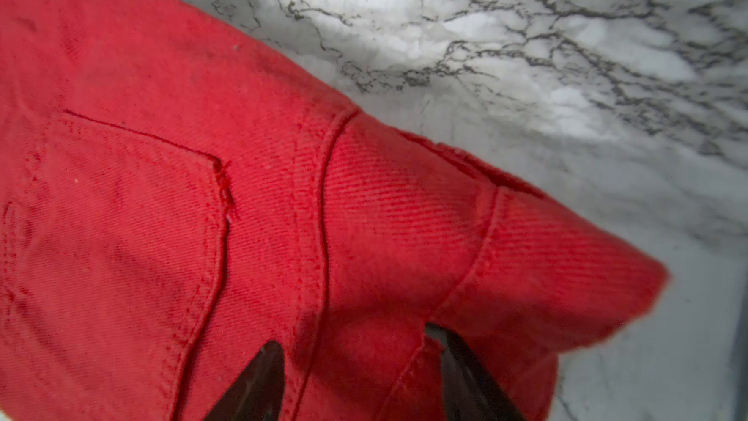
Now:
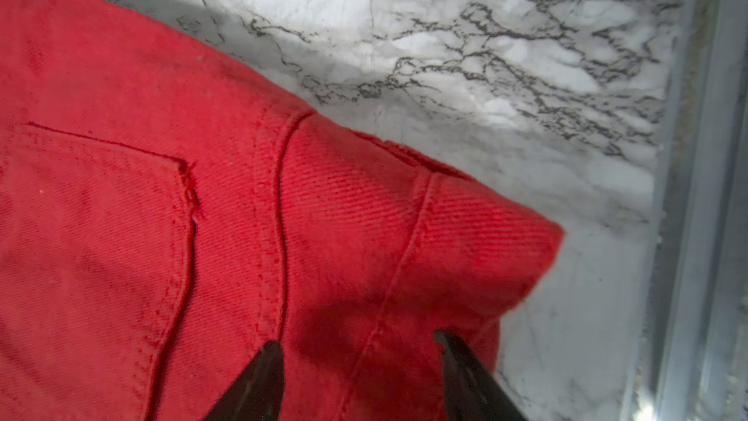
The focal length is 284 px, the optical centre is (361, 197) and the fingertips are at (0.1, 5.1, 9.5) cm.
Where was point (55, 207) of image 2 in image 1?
[89, 197]
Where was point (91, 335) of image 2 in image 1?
[121, 327]
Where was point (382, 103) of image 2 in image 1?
[430, 91]
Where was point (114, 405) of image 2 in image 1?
[141, 401]
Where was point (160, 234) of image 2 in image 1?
[192, 231]
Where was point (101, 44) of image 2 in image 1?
[134, 30]
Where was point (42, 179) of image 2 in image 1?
[77, 168]
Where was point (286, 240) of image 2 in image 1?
[328, 248]
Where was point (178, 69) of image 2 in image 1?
[212, 59]
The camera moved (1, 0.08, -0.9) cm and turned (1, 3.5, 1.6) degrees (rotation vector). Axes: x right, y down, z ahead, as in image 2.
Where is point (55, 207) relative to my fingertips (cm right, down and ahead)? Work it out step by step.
Match in image 1: (89, 197)
Lens distortion: small
Corrected for the turn = (89, 197) rotated by (-1, -3.5, -1.6) degrees = (54, 210)
Parallax in y = 210 − 207 = 3 px, too small to triangulate
Depth by eye ≈ 12.4 cm
Right of the camera = (x − centre x) × depth / focal length = (55 − 361) × 12.4 / 284 = -13.4 cm
Down from the camera = (y − centre y) × depth / focal length = (207 − 197) × 12.4 / 284 = 0.4 cm
Offset = (right, down, depth) − fingertips = (-13.4, 0.4, 12.4) − (0.1, 5.1, 9.5) = (-13.5, -4.7, 2.9) cm
Between the fingers? no
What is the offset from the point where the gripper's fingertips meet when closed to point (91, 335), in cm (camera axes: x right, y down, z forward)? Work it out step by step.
Match in image 1: (121, 327)
Lens distortion: small
Corrected for the turn = (121, 327) rotated by (-1, -3.5, -1.6) degrees = (91, 348)
Parallax in y = 348 − 335 = 13 px
Pixels from centre = 348 − 197 = 151 px
Depth = (focal length × move down − pixels from centre × move ahead) / parallax = (284 × 0.08 − 151 × (-0.9)) / 13 = (22.72 − (-135.9)) / 13 = 158.62 / 13 = 12.2 cm
Right of the camera ≈ -11.6 cm
Down from the camera ≈ 5.5 cm
Offset = (right, down, depth) − fingertips = (-11.6, 5.5, 12.2) − (0.1, 5.1, 9.5) = (-11.7, 0.4, 2.7) cm
Between the fingers? no
